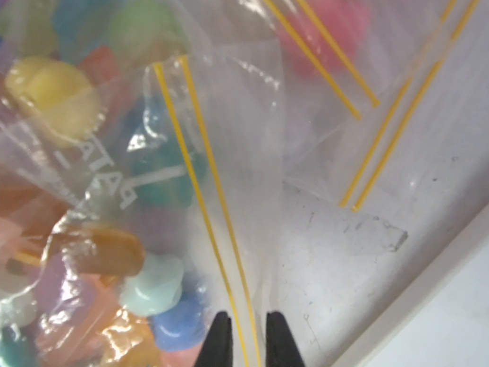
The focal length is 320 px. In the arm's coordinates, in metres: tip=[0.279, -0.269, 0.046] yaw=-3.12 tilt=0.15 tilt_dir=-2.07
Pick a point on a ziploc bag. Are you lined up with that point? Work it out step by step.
Ziploc bag: at (23, 277)
Spot straight below the gripper: (250, 269)
Gap right in the picture ≈ -0.063 m
Gap up in the picture ≈ 0.021 m (measured parallel to the ground, though from here the point appears below the landing spot)
Picture right, in the arm's axes = (cos(yaw), sin(yaw)) = (cos(-3.12), sin(-3.12)) = (-1.000, -0.022)
Picture up, in the arm's axes = (-sin(yaw), cos(yaw)) = (0.022, -1.000)
Move = gap right × picture right + gap up × picture up = -0.063 × (-1.000, -0.022) + 0.021 × (0.022, -1.000) = (0.063, -0.020) m
Goal = tip + move = (0.279, -0.269) + (0.063, -0.020) = (0.342, -0.289) m
Length of the move = √(0.063² + (-0.020)²) = 0.066 m
Lined up (within 0.02 m)? 0.066 ≥ 0.02, so no
